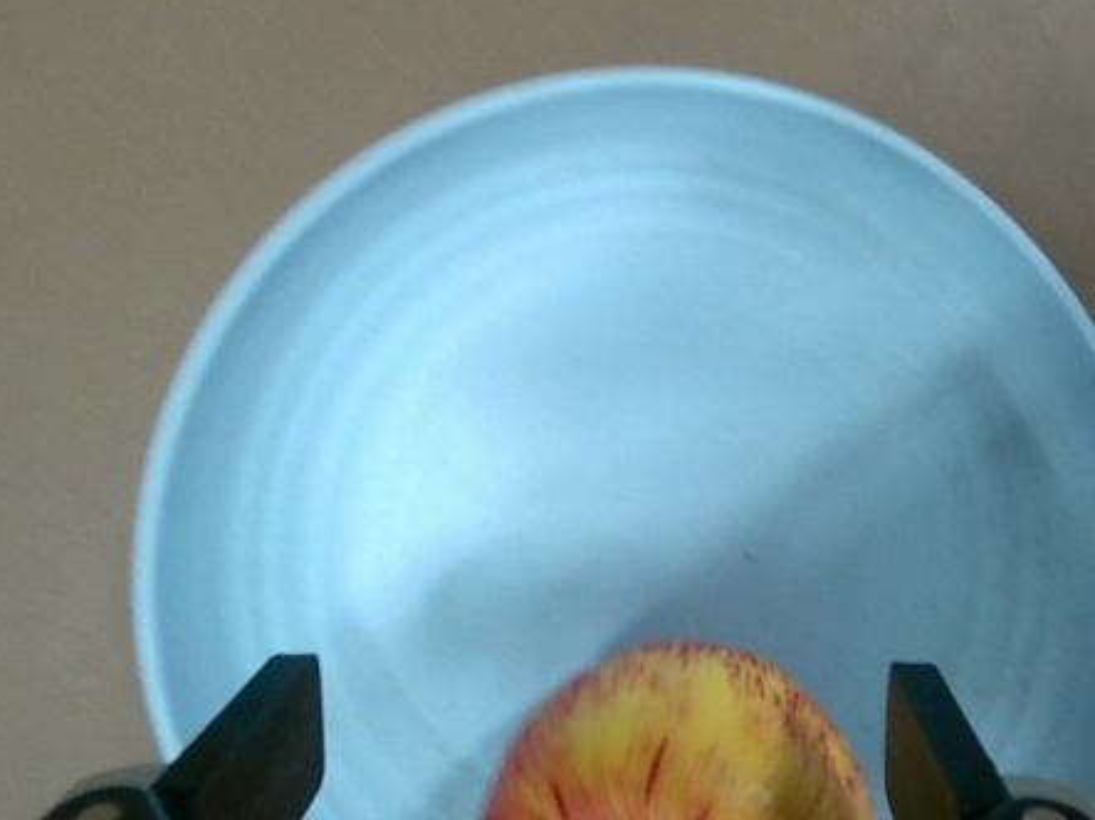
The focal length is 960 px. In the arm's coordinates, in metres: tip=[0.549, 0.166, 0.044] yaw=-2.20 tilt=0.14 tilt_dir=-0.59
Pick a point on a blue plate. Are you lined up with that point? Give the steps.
Blue plate: at (629, 356)
Where the gripper would land: (607, 718)
Error right in the image ≈ 0.003 m
Error up in the image ≈ 0.064 m
Image right, in the arm's axes = (cos(yaw), sin(yaw)) = (cos(-2.20), sin(-2.20)) = (-0.589, -0.808)
Image up, in the arm's axes = (-sin(yaw), cos(yaw)) = (0.808, -0.589)
Move = error right × image right + error up × image up = 0.003 × (-0.589, -0.808) + 0.064 × (0.808, -0.589) = (0.050, -0.040) m
New position = tip + move = (0.549, 0.166) + (0.050, -0.040) = (0.599, 0.126) m
Length of the move = √(0.050² + (-0.040)²) = 0.064 m
Lined up (within 0.02 m)? 0.064 ≥ 0.02, so no
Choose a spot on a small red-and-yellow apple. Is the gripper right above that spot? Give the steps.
Small red-and-yellow apple: at (678, 796)
Where the gripper would land: (607, 718)
Error right in the image ≈ 0.012 m
Error up in the image ≈ -0.008 m
Image right, in the arm's axes = (cos(yaw), sin(yaw)) = (cos(-2.20), sin(-2.20)) = (-0.589, -0.808)
Image up, in the arm's axes = (-sin(yaw), cos(yaw)) = (0.808, -0.589)
Move = error right × image right + error up × image up = 0.012 × (-0.589, -0.808) + (-0.008) × (0.808, -0.589) = (-0.014, -0.005) m
New position = tip + move = (0.549, 0.166) + (-0.014, -0.005) = (0.535, 0.161) m
Length of the move = √((-0.014)² + (-0.005)²) = 0.015 m
Lined up (within 0.02 m)? 0.015 < 0.02, so yes
